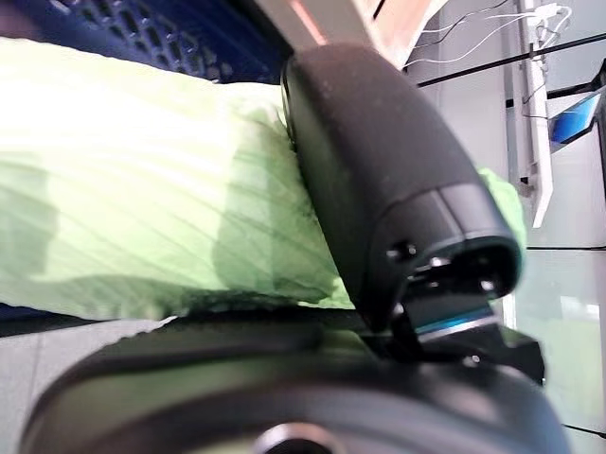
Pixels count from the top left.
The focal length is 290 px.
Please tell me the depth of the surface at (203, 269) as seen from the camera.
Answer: 0.092 m
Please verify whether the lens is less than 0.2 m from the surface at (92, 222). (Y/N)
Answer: Y
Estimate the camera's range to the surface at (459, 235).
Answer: 0.050 m
